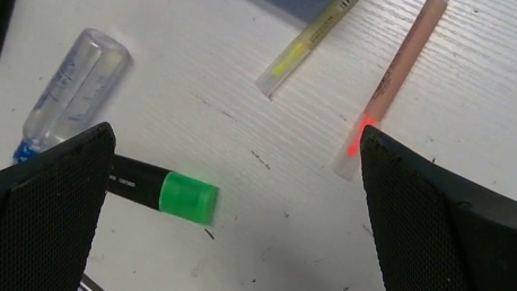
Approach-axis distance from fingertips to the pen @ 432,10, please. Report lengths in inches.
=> 4.2 inches
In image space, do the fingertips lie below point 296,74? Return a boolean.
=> true
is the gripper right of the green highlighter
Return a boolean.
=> true
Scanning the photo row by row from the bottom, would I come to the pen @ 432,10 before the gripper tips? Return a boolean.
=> false
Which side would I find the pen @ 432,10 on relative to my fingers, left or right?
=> right
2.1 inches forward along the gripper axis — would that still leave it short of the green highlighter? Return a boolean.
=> false
